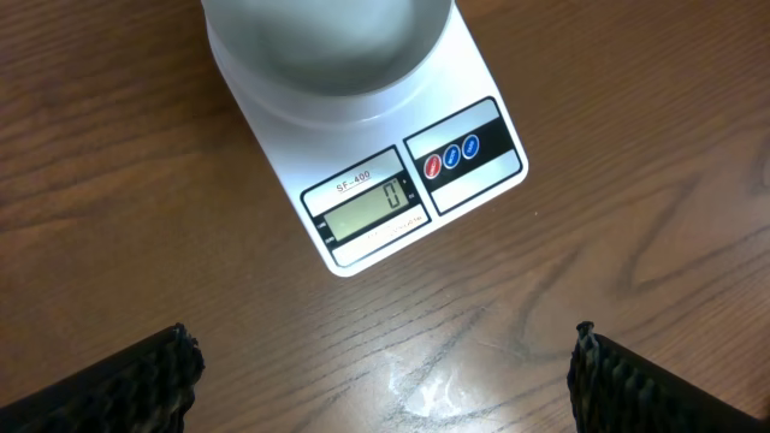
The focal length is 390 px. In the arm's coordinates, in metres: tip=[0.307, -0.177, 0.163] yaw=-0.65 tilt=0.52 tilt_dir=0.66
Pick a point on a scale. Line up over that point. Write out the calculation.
Scale: at (394, 156)
Going straight down, the gripper lands at: (349, 277)
Error right in the image: about 0.025 m
Error up in the image: about 0.078 m
Image right, in the arm's axes = (cos(yaw), sin(yaw)) = (cos(-0.65), sin(-0.65)) = (0.796, -0.605)
Image up, in the arm's axes = (-sin(yaw), cos(yaw)) = (0.605, 0.796)
Move = error right * image right + error up * image up = 0.025 * (0.796, -0.605) + 0.078 * (0.605, 0.796) = (0.067, 0.047) m
New position = tip + move = (0.307, -0.177) + (0.067, 0.047) = (0.374, -0.130) m
Distance to move = sqrt(0.067^2 + 0.047^2) = 0.082 m
Lined up before the move (within 0.02 m)? 0.082 >= 0.02, so no
